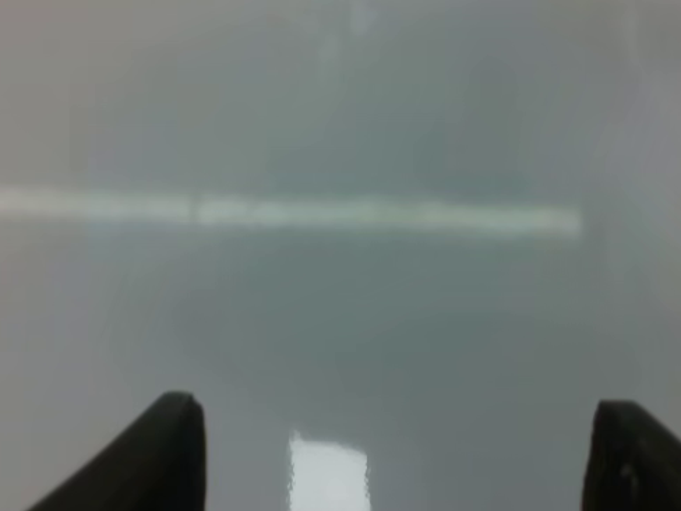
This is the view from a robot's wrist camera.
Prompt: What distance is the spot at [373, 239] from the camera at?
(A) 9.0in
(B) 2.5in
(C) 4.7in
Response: (A)

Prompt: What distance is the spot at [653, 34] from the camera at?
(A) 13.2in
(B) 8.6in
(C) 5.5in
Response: (B)

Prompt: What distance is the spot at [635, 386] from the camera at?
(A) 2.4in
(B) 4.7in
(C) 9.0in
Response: (C)

